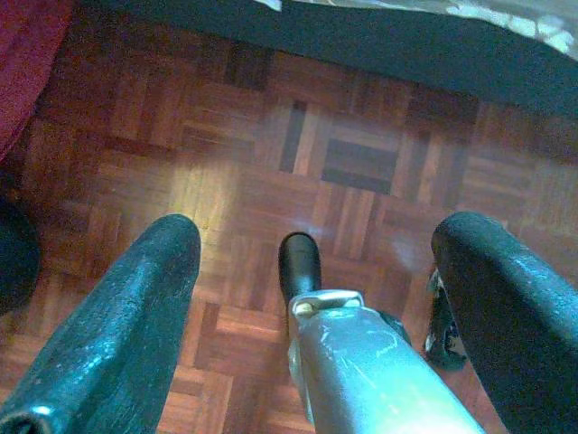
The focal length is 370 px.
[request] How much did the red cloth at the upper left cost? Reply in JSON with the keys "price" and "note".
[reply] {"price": null, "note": "The price can't be told from the photo."}
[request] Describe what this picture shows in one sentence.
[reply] A view looking down past dark gripper fingers and a shiny silvery object with a dark tip, toward a brown parquet floor with red fabric at the upper left and a dark band along the top.
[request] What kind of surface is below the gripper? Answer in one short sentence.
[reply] It is a brown wooden parquet floor.
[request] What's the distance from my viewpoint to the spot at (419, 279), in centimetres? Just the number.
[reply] 66.4
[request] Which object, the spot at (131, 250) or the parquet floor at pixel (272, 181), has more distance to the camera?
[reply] parquet floor at pixel (272, 181)
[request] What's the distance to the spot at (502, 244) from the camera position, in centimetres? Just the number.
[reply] 8.0
